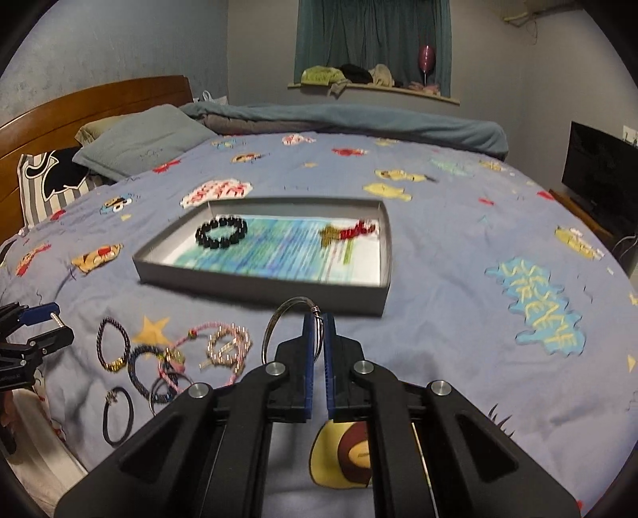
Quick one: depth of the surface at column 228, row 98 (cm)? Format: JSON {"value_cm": 203.0}
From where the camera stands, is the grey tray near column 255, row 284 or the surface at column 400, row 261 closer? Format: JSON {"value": "grey tray near column 255, row 284"}
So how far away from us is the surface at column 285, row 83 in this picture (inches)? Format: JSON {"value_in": 74.3}
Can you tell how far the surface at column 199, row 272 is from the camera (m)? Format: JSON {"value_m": 0.216}
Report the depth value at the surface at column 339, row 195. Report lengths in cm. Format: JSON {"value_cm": 44.3}
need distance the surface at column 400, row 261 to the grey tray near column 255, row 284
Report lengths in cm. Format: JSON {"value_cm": 16.6}
